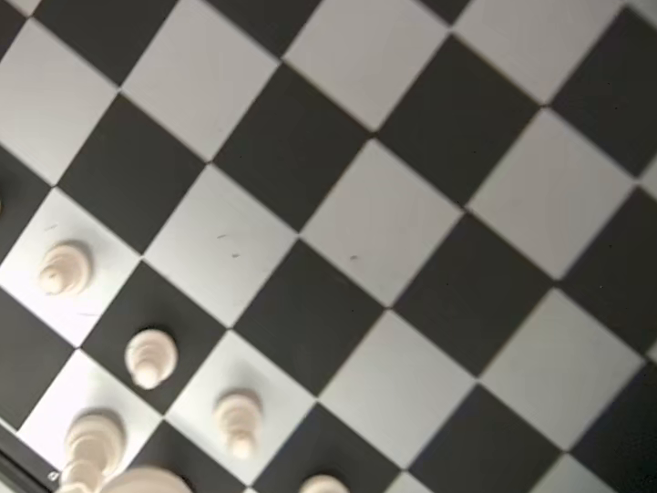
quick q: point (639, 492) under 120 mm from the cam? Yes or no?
no
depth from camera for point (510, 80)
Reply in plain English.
From the look of it, point (510, 80) is 211 mm from the camera.
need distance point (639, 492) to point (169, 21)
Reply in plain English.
Between point (639, 492) and point (169, 21), the distance is 204 mm.
